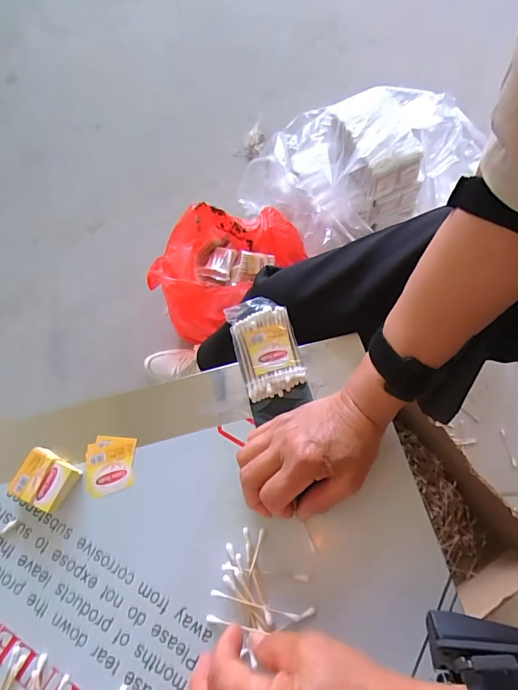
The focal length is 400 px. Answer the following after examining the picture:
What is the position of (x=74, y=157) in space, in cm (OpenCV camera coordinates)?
(-54.5, -55.5, 118.3)

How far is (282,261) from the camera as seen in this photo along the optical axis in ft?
2.769

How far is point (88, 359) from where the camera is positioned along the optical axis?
37.71 inches

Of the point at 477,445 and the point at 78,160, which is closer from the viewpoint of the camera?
the point at 477,445

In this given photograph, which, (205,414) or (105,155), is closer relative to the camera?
(205,414)

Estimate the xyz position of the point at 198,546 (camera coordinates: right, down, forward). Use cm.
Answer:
(-5.3, 17.7, 34.6)

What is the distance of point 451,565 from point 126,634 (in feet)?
1.978

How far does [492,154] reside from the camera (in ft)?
0.749

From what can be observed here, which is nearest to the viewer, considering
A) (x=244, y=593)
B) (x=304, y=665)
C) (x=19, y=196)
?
(x=304, y=665)

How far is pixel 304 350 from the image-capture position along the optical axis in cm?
40.0

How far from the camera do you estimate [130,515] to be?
1.171ft

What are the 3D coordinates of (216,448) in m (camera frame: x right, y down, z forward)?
(-0.040, 0.097, 0.372)

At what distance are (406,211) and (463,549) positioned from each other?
0.704 meters

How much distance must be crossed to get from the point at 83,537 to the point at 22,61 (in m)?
1.397

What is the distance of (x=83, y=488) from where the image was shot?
1.198 feet

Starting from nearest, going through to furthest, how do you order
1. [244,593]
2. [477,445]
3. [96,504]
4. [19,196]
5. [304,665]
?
[304,665] < [244,593] < [96,504] < [477,445] < [19,196]

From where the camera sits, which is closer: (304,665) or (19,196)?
(304,665)

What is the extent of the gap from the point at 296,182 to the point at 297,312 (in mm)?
488

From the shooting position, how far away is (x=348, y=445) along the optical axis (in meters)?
0.317

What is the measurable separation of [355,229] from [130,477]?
0.615 m

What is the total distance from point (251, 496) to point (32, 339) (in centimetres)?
83.2

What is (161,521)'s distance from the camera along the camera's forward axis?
0.355 m

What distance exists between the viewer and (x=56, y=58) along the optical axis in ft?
4.049
